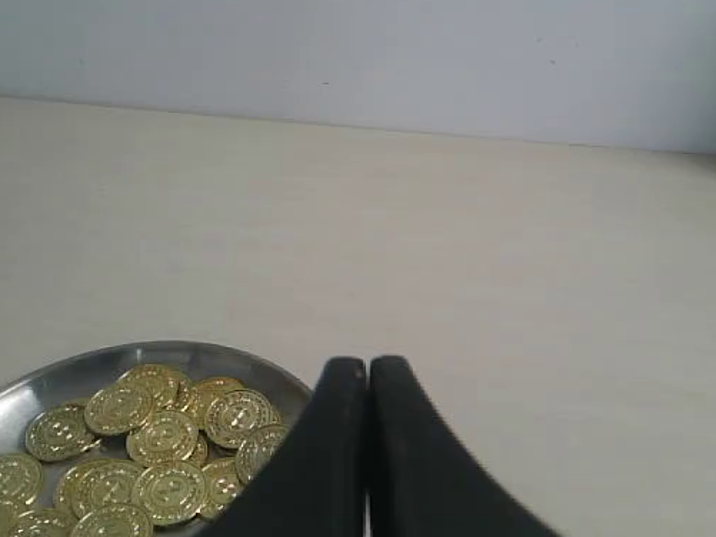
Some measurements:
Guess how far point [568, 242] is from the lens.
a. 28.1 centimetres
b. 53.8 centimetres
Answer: b
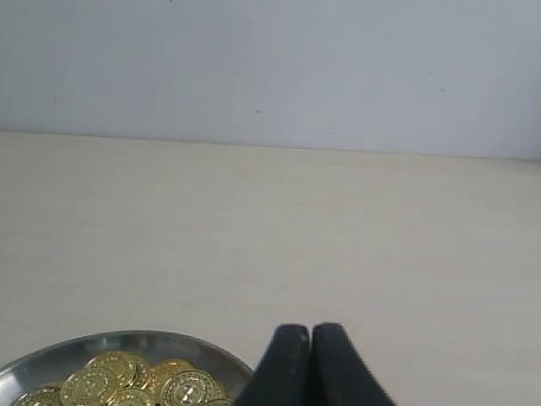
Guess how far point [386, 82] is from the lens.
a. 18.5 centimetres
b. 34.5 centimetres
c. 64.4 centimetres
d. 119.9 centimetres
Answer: c
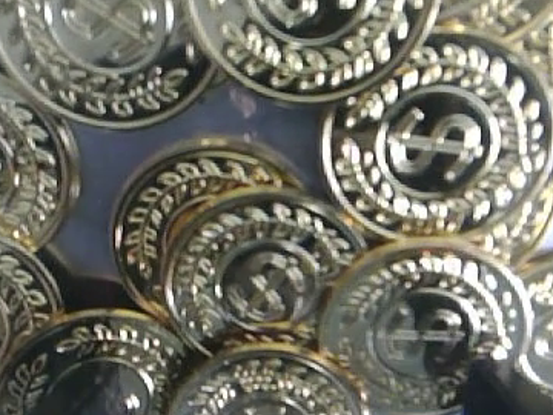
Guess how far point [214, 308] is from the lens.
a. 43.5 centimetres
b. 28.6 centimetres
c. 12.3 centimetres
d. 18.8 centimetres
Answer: c
